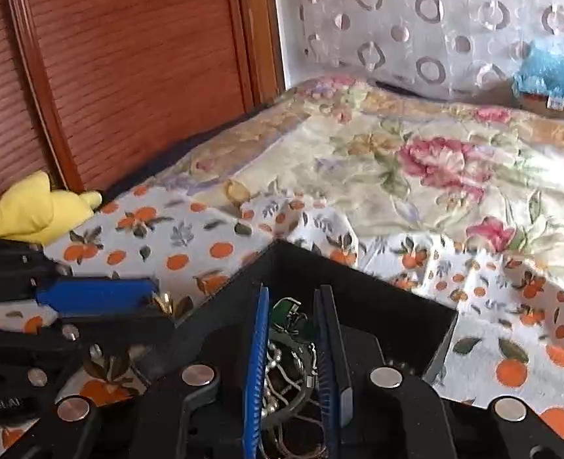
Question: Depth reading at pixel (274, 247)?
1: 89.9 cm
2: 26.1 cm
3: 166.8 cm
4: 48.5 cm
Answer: 2

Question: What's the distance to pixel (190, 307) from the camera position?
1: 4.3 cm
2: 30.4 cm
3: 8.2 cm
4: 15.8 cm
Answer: 2

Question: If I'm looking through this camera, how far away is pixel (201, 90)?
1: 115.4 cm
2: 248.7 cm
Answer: 1

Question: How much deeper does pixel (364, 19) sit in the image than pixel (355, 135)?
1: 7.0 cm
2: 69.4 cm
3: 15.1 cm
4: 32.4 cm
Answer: 2

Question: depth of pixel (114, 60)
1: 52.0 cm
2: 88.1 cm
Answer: 2

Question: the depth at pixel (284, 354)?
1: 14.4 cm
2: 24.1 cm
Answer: 2

